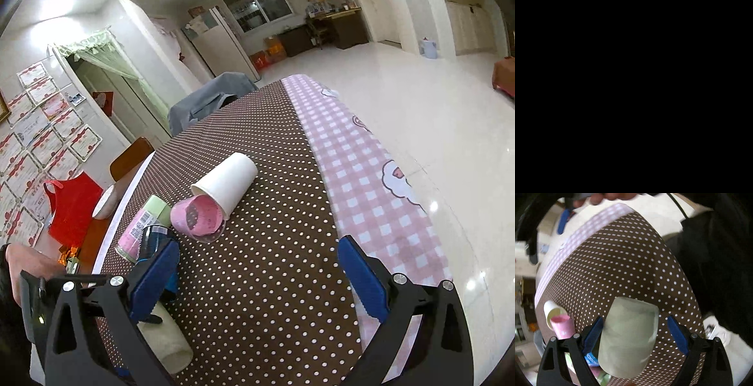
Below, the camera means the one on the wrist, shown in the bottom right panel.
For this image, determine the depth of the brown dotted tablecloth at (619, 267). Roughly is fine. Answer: 5 inches
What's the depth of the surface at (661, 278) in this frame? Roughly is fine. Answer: 5 inches
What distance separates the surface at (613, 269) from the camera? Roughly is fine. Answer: 5 inches
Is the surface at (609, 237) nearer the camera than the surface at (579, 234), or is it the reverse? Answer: The surface at (609, 237)
